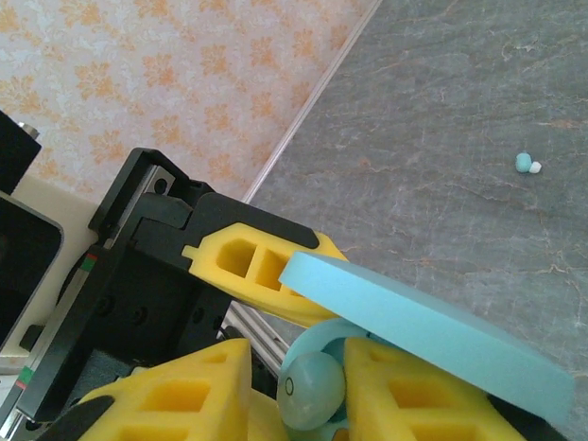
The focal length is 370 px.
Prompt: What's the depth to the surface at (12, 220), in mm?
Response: Approximately 79 mm.

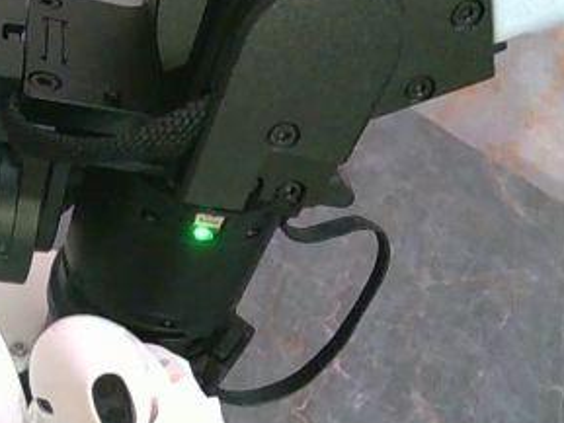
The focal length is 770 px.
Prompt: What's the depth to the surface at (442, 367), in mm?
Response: Approximately 487 mm.

